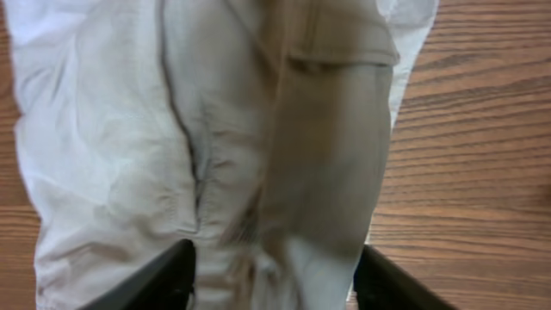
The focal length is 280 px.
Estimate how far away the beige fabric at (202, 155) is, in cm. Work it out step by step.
Real size ≈ 30.7 cm
Opposite edges: (18, 155), (386, 155)
Size in pixels = 386 − 18 = 368 px
Depth = focal length × real size / size in pixels = 280 × 30.7 / 368 = 23.4 cm
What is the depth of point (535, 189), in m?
0.224
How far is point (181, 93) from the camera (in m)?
0.209
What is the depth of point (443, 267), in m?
0.252
